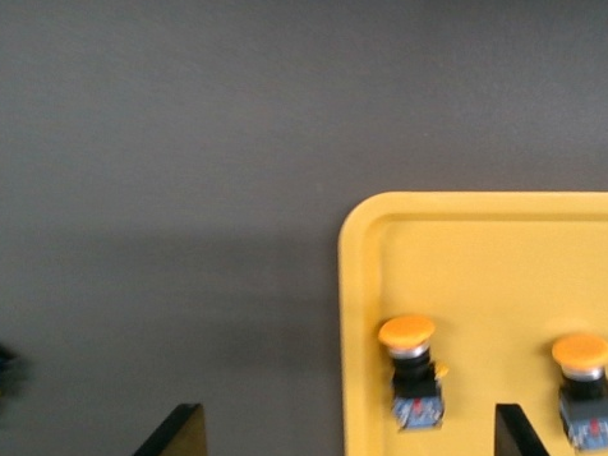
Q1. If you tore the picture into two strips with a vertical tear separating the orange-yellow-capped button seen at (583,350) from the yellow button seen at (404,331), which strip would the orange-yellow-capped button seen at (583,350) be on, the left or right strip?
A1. Right.

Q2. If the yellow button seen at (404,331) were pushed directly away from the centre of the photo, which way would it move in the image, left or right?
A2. Right.

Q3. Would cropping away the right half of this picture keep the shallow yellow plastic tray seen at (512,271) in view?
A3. No.

